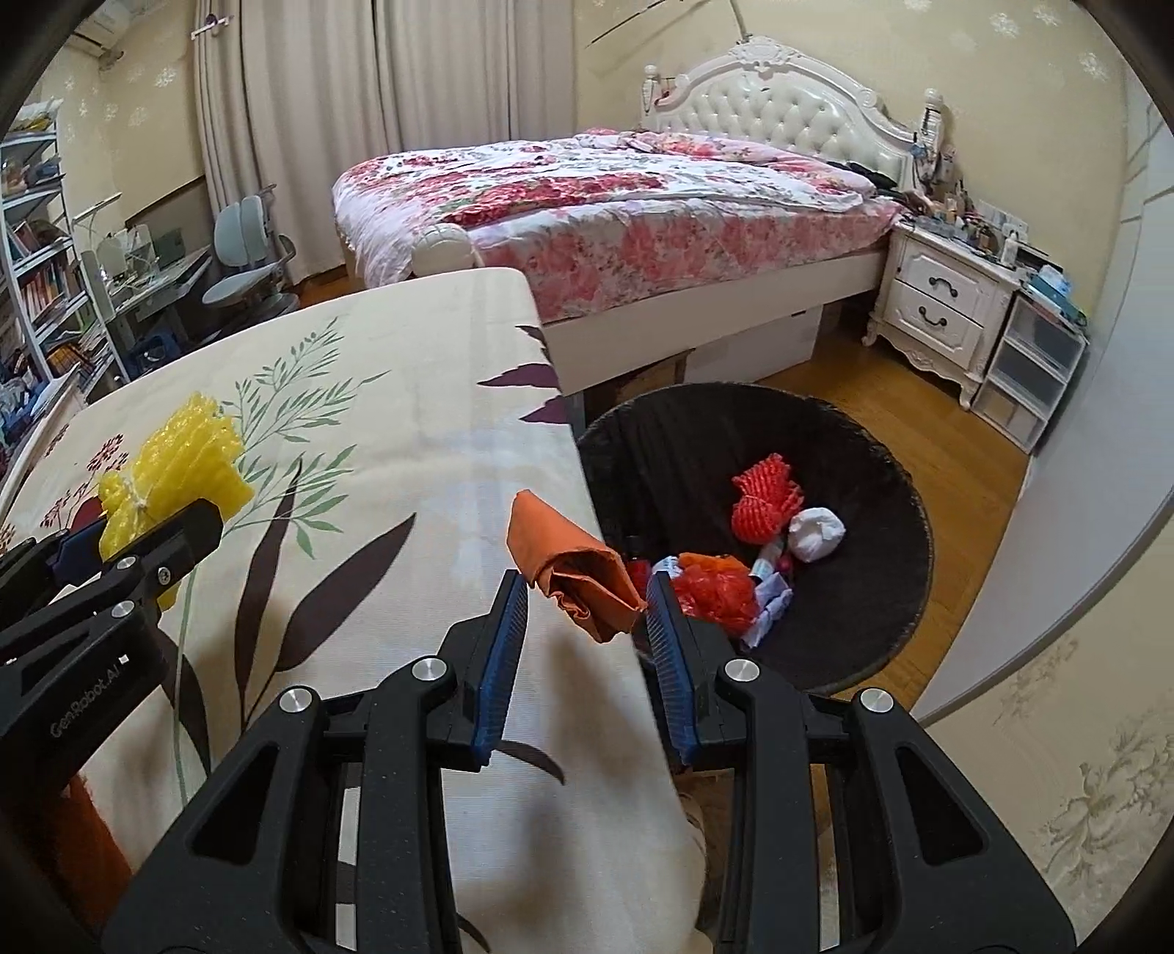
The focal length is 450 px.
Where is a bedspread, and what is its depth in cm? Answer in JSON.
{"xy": [367, 412], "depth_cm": 25.0}
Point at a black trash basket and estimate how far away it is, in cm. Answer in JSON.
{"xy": [881, 588], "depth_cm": 26.7}
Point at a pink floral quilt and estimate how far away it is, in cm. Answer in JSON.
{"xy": [624, 191], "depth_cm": 76.3}
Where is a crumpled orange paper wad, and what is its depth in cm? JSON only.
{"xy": [577, 569], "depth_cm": 11.1}
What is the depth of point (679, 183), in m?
0.840
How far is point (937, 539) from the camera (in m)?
0.902
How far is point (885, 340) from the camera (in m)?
1.566
